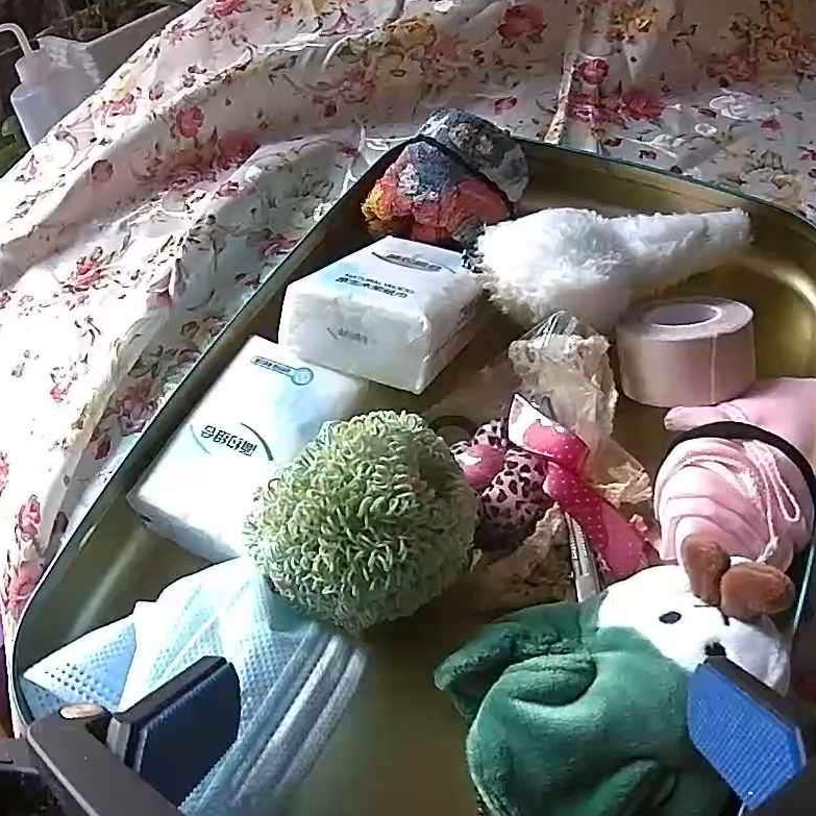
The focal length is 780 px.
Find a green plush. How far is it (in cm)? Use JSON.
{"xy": [364, 524], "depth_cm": 18.1}
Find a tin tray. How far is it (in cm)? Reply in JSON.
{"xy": [387, 807], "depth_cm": 20.5}
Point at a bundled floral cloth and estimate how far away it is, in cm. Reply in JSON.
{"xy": [711, 2], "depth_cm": 34.9}
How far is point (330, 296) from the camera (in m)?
0.237
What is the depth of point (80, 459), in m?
0.269
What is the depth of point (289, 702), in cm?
17.9
